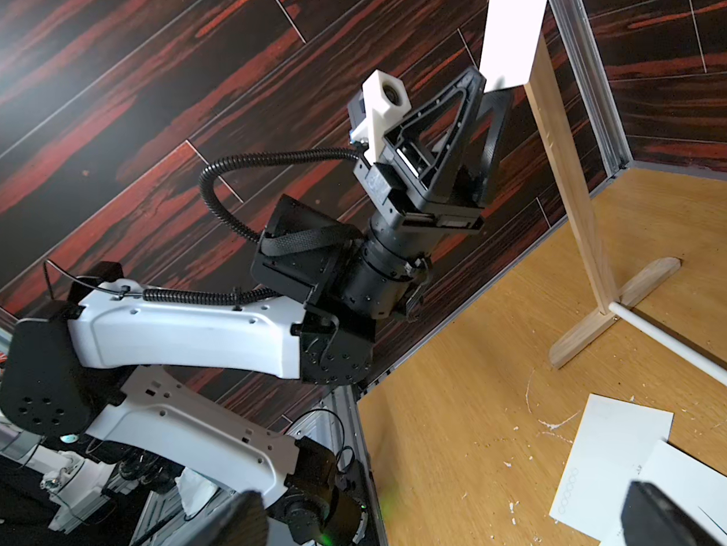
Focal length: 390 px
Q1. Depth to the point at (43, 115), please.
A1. 647 mm

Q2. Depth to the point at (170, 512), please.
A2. 974 mm

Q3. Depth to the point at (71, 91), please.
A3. 641 mm

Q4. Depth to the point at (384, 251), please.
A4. 319 mm

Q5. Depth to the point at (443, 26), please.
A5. 669 mm

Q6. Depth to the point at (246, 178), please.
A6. 707 mm

